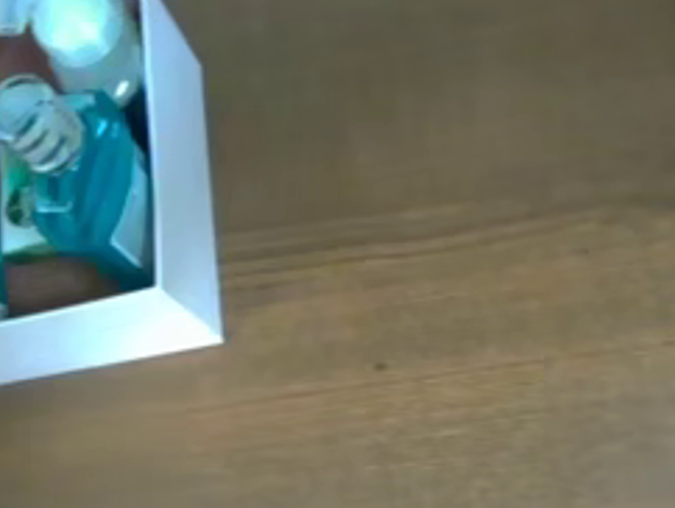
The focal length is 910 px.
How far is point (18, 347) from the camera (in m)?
0.480
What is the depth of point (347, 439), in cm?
49.0
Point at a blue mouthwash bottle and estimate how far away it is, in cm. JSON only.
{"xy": [65, 132], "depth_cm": 39.0}
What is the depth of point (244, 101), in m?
0.565
